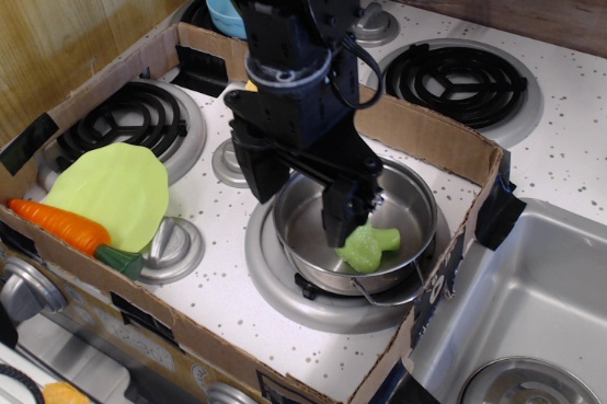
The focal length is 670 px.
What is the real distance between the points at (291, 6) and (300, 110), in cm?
5.3
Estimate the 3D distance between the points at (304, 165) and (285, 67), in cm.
6.9
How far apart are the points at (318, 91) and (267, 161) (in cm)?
7.9
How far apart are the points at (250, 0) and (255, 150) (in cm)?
10.2
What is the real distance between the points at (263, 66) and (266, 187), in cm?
10.4
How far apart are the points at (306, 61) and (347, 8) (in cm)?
3.0
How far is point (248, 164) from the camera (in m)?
0.37
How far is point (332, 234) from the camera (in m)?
0.35
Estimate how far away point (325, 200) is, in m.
0.33
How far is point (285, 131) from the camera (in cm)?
32.6
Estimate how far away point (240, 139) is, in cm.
36.0
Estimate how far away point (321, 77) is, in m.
0.30
